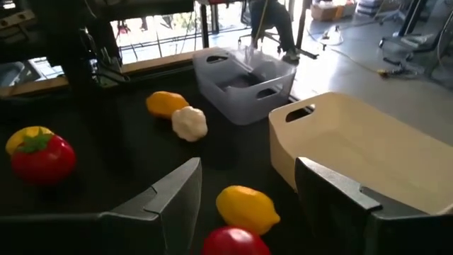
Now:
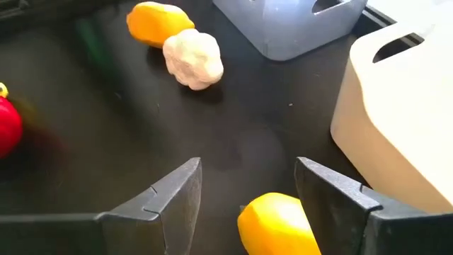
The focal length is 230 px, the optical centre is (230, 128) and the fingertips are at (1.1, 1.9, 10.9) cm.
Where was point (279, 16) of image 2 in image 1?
[238, 100]
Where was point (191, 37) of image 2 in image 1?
[188, 110]
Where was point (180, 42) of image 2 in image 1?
[182, 112]
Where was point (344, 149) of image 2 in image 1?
[280, 172]
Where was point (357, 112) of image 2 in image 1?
[279, 150]
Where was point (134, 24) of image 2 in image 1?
[151, 104]
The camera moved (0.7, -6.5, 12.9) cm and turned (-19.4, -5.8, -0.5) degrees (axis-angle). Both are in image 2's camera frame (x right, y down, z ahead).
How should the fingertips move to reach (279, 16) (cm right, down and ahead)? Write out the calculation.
Same point in image 1: (238, 100)
Lens distortion: small
Corrected for the turn = (238, 100) rotated by (19.4, 5.8, 0.5) degrees = (265, 14)
Parallax in x = 265 - 279 = -14 px
Pixels from centre = 265 - 230 = 35 px
Depth = (focal length · move right - pixels from centre · move ahead) / parallax = (230 · 0.7 - 35 · 12.9) / (-14) = (161 - 451.5) / (-14) = -290.5 / (-14) = 20.8 cm
Right of the camera = (x - centre x) · depth / focal length = (279 - 230) · 20.8 / 230 = 4.4 cm
Down from the camera = (y - centre y) · depth / focal length = (16 - 128) · 20.8 / 230 = -10.1 cm
From the fingertips = (right, down, depth) - fingertips = (4.4, -10.1, 20.8) - (1.1, 1.9, 10.9) = (3.3, -12.0, 9.9) cm
Would closing now pinch that exact spot? no
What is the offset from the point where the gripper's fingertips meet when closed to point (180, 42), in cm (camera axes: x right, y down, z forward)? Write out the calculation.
Same point in image 1: (182, 112)
Lens distortion: small
Corrected for the turn = (182, 112) rotated by (19.4, 5.8, 0.5) degrees = (204, 29)
Parallax in x = 204 - 180 = 24 px
Pixels from centre = 204 - 230 = -26 px
Depth = (focal length · move right - pixels from centre · move ahead) / parallax = (230 · 0.7 - (-26) · 12.9) / 24 = (161 - (-335.4)) / 24 = 496.4 / 24 = 20.7 cm
Right of the camera = (x - centre x) · depth / focal length = (180 - 230) · 20.7 / 230 = -4.5 cm
Down from the camera = (y - centre y) · depth / focal length = (42 - 128) · 20.7 / 230 = -7.7 cm
From the fingertips = (right, down, depth) - fingertips = (-4.5, -7.7, 20.7) - (1.1, 1.9, 10.9) = (-5.6, -9.6, 9.8) cm
Would closing now pinch that exact spot? no
